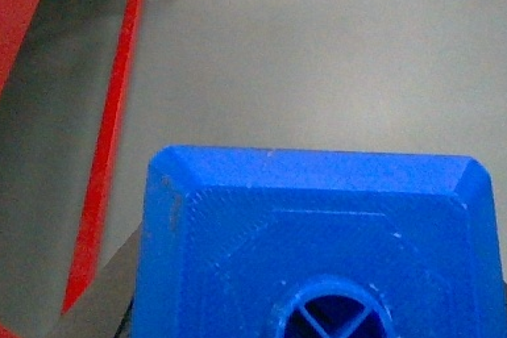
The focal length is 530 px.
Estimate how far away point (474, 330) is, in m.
0.061
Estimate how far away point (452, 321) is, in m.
0.061
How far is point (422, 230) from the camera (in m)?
0.063
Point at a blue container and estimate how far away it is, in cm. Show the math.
Location: (304, 275)
Endpoints: (138, 273), (501, 273)
Apparent span = 501 − 138 = 363 px
Real span ≈ 4.5 cm
Distance from the camera = focal length × real span ÷ apparent span = 530 × 4.5 ÷ 363 = 6.6 cm
